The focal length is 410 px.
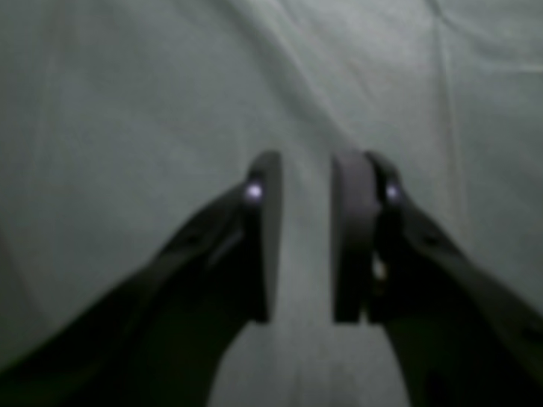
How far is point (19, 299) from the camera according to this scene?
252 mm

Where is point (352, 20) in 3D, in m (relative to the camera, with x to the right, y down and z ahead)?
(0.049, -0.109, 0.239)

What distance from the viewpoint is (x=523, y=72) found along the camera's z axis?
0.207 m

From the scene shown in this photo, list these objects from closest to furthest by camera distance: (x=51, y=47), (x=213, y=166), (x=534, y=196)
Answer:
(x=534, y=196), (x=213, y=166), (x=51, y=47)

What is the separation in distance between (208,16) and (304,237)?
0.158 meters

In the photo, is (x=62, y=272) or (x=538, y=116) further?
(x=62, y=272)

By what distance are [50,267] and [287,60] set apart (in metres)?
0.186

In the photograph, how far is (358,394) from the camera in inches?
7.47

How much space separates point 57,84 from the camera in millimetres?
283

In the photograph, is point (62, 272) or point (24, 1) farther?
point (24, 1)

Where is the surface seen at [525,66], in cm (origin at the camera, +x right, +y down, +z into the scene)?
(13.8, -7.5, 20.7)

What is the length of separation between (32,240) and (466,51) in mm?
277

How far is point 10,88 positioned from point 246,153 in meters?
0.181

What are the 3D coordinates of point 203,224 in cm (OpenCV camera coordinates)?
(-1.5, 0.5, 9.2)

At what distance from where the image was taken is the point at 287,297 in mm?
210

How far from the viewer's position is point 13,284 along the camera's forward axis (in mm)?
256

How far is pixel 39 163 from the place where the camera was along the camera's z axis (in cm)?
27.1

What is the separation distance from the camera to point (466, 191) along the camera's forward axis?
200 mm

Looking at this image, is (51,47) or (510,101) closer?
(510,101)

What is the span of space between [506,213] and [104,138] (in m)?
0.236

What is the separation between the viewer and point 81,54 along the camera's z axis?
0.284m

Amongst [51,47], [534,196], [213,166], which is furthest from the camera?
[51,47]

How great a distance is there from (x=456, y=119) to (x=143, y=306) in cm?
19.6
